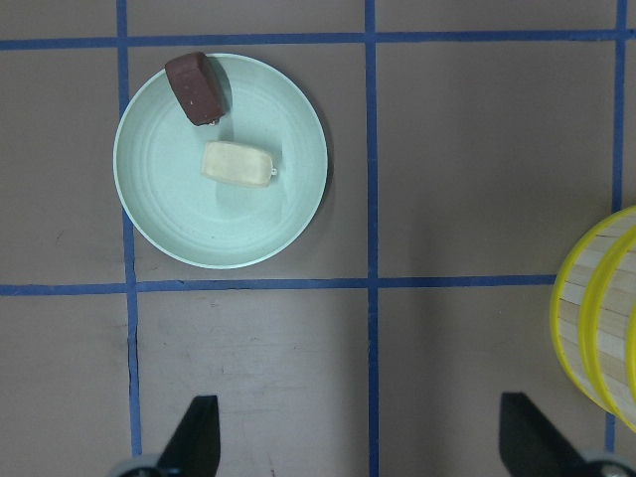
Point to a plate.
(230, 224)
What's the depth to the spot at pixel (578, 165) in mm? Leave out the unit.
451
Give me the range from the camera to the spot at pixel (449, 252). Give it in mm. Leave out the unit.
457
